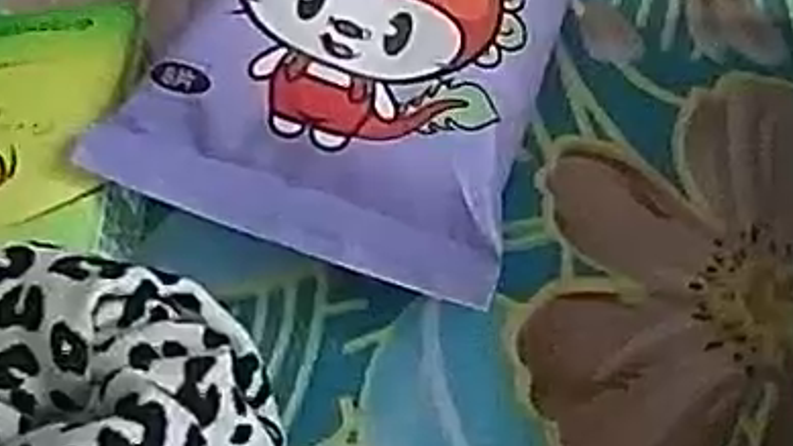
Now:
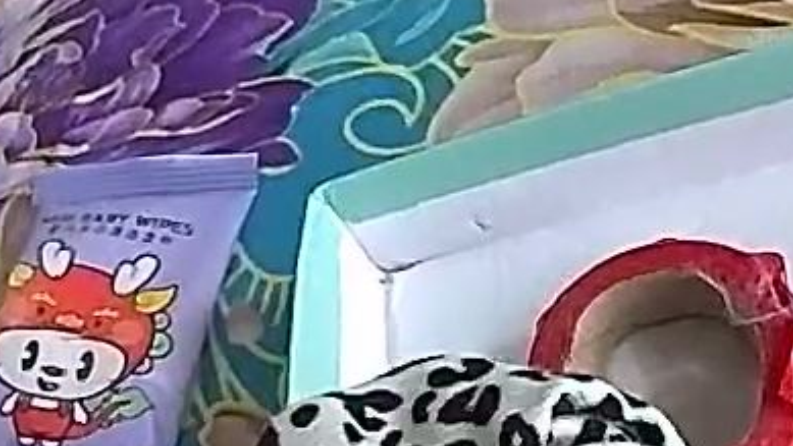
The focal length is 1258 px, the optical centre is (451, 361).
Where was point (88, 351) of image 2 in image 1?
[405, 12]
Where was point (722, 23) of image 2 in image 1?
out of view
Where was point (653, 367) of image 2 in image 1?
out of view
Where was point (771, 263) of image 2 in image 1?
out of view
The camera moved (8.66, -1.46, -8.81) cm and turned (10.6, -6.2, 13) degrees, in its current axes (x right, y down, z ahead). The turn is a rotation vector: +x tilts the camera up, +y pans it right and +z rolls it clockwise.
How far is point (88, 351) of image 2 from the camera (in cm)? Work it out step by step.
Match in image 1: (405, 12)
Lens distortion: too large to triangulate
Depth ≈ 27.3 cm
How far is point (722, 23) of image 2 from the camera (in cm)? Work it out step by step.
Match in image 1: out of view, so can't triangulate
Depth ≈ 28.5 cm
